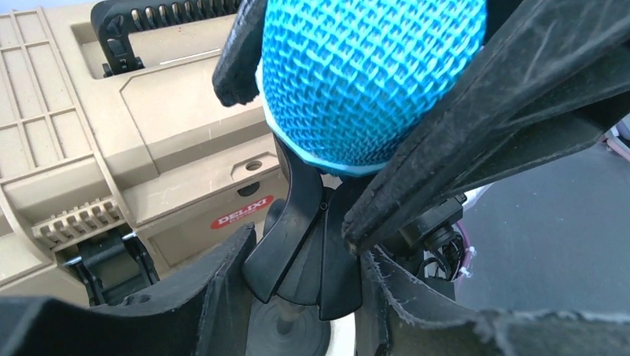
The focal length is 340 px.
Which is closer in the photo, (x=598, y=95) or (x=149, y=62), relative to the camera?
(x=598, y=95)

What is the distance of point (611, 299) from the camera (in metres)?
0.465

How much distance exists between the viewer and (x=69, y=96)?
256mm

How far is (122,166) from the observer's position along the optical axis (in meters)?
0.236

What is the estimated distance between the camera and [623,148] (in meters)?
0.606

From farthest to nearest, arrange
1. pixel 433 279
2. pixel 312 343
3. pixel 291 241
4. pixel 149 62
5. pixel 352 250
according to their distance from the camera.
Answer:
pixel 433 279 → pixel 312 343 → pixel 149 62 → pixel 291 241 → pixel 352 250

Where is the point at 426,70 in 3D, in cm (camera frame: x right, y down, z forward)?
(2.1, -2.0, 6.3)

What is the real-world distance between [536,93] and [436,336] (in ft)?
0.136

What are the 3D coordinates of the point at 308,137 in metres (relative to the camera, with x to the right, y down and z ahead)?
(-0.001, -0.010, 0.081)

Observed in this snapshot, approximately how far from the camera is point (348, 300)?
4.27 inches

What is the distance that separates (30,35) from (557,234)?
69.1 centimetres

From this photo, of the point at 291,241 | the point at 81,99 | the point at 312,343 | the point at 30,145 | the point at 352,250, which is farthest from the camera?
the point at 312,343

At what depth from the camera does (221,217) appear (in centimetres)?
36.7

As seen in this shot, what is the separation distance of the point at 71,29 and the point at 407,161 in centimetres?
34.9

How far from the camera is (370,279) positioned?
0.305 ft

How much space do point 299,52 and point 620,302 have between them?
0.627 metres

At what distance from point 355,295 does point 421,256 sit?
316 mm

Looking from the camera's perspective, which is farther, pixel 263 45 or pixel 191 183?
pixel 191 183

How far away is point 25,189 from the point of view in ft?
0.699

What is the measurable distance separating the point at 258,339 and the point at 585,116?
1.196ft

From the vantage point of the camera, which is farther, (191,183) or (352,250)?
(191,183)

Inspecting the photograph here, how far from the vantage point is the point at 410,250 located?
0.379 m

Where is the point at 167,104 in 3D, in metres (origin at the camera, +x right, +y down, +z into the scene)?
(-0.115, -0.057, 0.265)
